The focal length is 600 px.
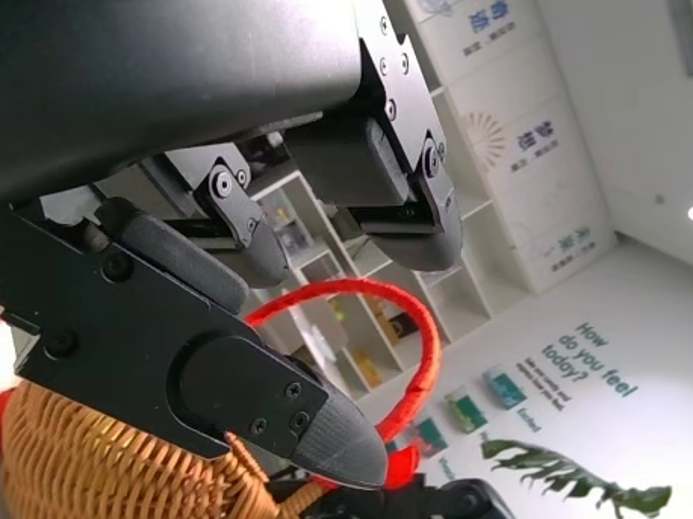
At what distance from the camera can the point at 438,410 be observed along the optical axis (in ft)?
12.198

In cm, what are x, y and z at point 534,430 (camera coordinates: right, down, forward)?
(102.6, 93.2, 324.6)

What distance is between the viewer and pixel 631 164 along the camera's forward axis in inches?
137.98

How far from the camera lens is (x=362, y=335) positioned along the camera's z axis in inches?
164.14

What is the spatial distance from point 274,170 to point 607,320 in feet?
7.309

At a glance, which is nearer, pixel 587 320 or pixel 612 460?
pixel 612 460

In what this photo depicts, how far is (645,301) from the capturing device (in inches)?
139.72

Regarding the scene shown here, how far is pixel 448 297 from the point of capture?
165.97 inches

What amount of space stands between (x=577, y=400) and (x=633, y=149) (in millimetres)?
1471

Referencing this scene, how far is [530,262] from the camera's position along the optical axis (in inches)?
159.69

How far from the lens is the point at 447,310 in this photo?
13.908 ft

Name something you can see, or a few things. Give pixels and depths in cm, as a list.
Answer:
- basket (121,512): 24.1 cm

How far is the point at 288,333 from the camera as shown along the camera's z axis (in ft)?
11.024

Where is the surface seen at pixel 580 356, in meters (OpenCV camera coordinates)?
(1.368, 0.567, 3.482)

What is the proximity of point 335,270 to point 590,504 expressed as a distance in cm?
202.2

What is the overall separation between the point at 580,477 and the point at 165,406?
2.108m
